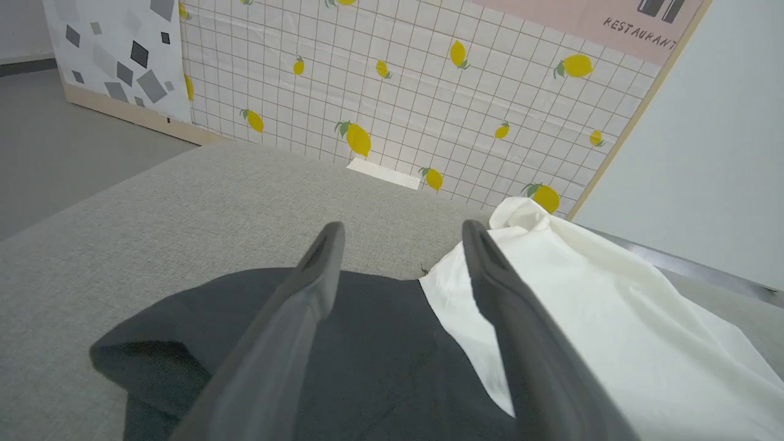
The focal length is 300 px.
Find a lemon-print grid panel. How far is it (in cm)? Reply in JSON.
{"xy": [429, 92], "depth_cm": 76.9}
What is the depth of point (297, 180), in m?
0.36
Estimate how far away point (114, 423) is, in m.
0.14
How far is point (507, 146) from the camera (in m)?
0.79
